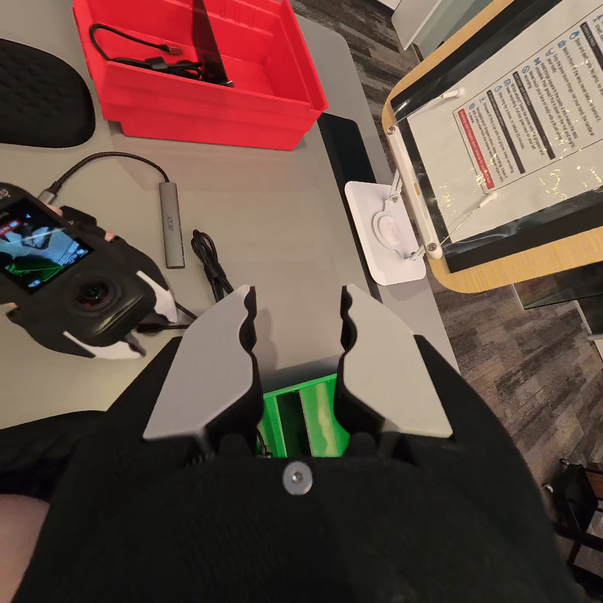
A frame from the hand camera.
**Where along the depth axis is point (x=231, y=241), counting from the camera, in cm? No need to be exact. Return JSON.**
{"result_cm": 37}

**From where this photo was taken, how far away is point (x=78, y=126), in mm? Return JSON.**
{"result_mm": 303}

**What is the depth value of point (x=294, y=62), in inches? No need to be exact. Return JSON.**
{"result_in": 16}

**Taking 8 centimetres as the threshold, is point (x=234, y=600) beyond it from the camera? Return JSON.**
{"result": false}

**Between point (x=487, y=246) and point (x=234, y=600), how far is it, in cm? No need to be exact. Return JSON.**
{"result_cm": 40}

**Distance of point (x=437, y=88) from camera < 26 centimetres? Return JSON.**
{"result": false}

